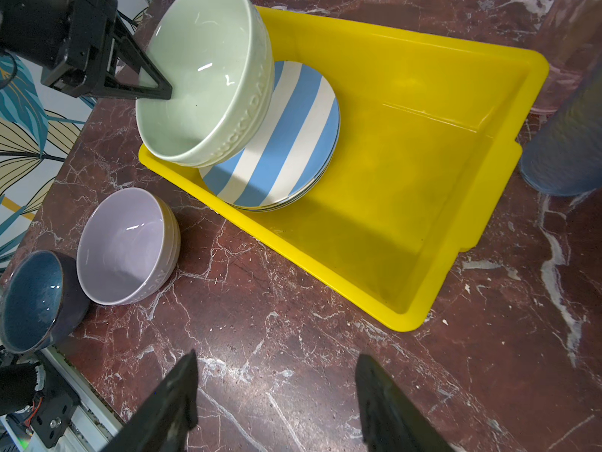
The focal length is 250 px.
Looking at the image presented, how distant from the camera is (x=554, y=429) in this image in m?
0.249

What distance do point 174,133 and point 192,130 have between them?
0.89 inches

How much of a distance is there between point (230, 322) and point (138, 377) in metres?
0.162

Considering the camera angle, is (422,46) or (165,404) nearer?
(165,404)

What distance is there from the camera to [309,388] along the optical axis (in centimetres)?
29.5

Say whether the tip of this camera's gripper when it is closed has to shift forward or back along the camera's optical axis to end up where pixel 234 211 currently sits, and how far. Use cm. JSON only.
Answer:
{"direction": "forward", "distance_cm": 16.6}

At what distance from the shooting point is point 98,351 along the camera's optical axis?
0.369 meters

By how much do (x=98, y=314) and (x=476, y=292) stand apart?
529 millimetres

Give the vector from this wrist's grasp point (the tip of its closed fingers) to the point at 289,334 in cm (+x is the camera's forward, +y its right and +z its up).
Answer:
(22.0, -0.4, -7.5)

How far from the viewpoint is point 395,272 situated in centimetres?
30.1

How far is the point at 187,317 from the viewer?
1.147 feet

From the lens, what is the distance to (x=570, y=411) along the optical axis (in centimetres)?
25.0

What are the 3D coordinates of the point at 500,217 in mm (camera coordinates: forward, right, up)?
(297, 210, 9)

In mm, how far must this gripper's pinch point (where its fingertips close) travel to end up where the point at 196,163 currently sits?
189

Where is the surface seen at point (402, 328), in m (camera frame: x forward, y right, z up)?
(0.203, 0.075, -0.072)

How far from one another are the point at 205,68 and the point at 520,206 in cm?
37.0

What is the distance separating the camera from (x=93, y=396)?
0.356 meters

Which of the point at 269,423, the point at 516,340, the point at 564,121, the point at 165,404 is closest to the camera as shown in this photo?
the point at 165,404

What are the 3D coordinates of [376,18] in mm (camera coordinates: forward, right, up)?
(398, 112, 298)

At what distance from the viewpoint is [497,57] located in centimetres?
23.7

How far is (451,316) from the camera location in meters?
0.285

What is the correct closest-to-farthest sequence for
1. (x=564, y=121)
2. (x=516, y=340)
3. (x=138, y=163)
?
(x=564, y=121) → (x=516, y=340) → (x=138, y=163)

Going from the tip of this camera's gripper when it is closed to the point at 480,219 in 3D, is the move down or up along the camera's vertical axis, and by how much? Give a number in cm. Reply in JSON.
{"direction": "up", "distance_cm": 5.4}

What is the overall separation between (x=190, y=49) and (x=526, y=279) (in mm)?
412

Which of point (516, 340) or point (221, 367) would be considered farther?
point (221, 367)

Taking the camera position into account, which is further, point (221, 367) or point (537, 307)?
point (221, 367)

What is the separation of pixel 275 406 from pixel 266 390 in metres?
0.018
